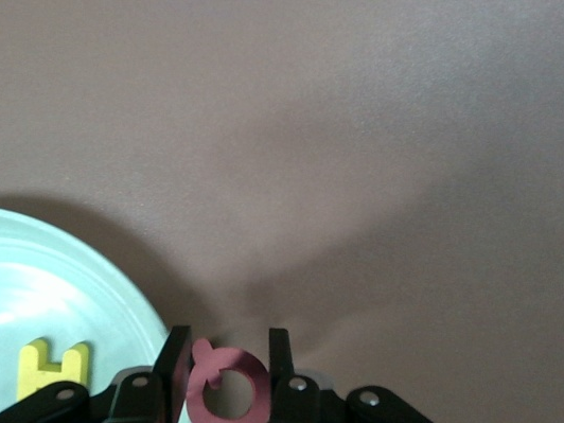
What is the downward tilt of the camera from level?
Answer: ~85°
